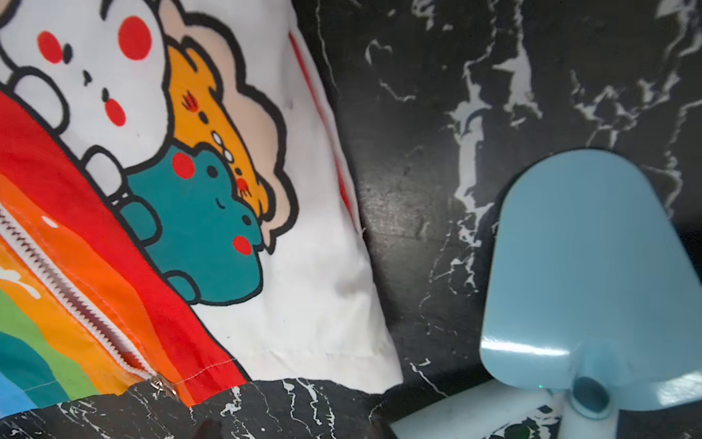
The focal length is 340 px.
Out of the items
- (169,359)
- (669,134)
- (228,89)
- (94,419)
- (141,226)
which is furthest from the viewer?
(94,419)

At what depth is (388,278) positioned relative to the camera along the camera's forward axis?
6.37 inches

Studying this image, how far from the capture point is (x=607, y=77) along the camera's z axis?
0.12 m

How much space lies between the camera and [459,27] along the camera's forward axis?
0.373 ft

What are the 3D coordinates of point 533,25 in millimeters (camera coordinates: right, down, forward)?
(52, -52, 113)

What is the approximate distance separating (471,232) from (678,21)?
76 mm

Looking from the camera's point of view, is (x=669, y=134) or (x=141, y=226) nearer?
(x=669, y=134)

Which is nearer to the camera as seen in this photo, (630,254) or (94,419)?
(630,254)

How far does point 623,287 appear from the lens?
0.13 m

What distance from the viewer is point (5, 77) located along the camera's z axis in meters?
0.12

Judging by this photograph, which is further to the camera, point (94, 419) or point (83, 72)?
point (94, 419)

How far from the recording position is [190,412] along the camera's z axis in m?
0.24

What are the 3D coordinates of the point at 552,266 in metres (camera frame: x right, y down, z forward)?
(0.071, 0.017, 0.136)

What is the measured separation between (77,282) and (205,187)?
0.10m

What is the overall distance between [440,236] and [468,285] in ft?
0.09

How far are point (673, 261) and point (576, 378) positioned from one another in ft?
0.17

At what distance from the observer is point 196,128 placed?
0.12 m

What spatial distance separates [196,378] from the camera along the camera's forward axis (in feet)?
0.64

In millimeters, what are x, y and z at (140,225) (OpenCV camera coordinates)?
(-99, 2, 147)

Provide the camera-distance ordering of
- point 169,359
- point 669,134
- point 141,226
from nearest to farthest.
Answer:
point 669,134
point 141,226
point 169,359

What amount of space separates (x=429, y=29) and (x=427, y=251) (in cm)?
7.8

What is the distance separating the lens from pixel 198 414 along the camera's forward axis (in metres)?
0.24
